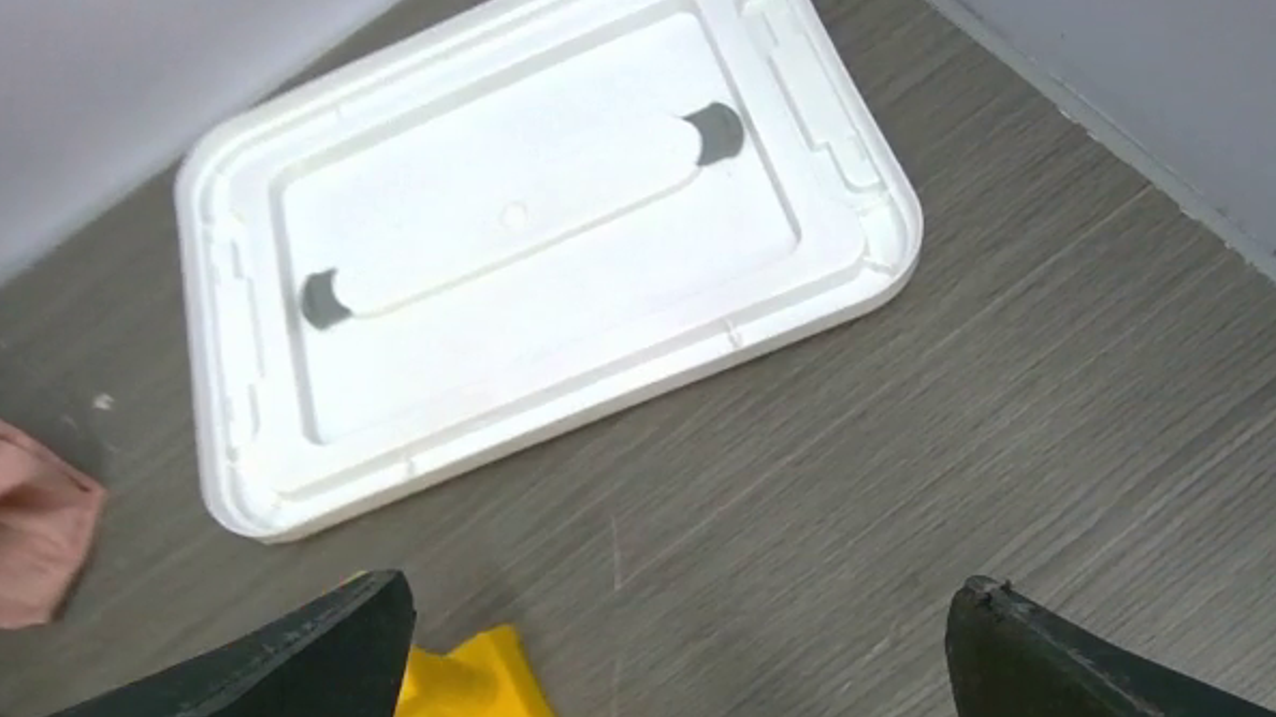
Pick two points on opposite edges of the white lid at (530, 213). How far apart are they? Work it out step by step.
Actual size ≈ 29.5 cm
Edges: (191, 349), (852, 85)
Size in pixels = sqrt((852 - 191)^2 + (349 - 85)^2) = 712 px
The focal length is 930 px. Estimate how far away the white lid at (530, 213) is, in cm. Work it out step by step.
Distance from the camera = focal length * actual size / size in pixels = 930 * 29.5 / 712 = 38.5 cm
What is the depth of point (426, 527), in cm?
35.5
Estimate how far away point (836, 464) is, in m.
0.327
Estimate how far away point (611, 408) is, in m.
0.344
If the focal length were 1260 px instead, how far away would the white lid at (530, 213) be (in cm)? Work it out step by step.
Distance from the camera = focal length * actual size / size in pixels = 1260 * 29.5 / 712 = 52.2 cm
